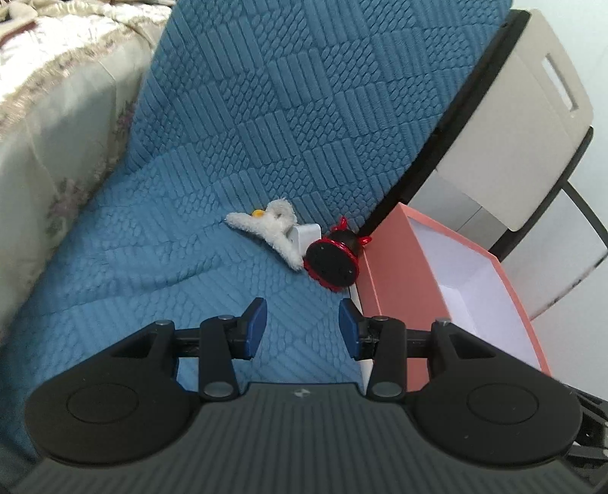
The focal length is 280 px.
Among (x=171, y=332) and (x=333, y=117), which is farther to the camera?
(x=333, y=117)

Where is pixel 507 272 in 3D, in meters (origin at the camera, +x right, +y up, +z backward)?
(0.512, -0.079, -0.564)

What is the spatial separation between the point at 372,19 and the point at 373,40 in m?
0.029

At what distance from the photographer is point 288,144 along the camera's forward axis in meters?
0.359

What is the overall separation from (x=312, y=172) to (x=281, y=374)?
0.261 meters

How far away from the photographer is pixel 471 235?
0.720 m

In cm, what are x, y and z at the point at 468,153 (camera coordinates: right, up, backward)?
(25.7, 13.4, -36.6)

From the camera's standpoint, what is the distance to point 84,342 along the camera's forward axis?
186mm

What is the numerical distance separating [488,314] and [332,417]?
581mm

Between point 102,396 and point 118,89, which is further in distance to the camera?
point 118,89

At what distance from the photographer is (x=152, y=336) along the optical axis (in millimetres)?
83

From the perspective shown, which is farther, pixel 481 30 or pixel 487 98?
pixel 487 98

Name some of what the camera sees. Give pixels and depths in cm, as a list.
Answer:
- blue quilted cover (266, 125): 34.1 cm
- fluffy white hair clip (272, 226): 36.1 cm
- small white block (305, 234): 38.9 cm

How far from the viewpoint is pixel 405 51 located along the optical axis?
0.891 ft

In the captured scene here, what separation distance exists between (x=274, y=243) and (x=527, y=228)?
0.546 meters

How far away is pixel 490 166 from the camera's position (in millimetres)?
382

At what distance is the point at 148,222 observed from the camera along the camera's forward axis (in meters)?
0.312

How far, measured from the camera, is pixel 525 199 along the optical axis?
43.0 centimetres
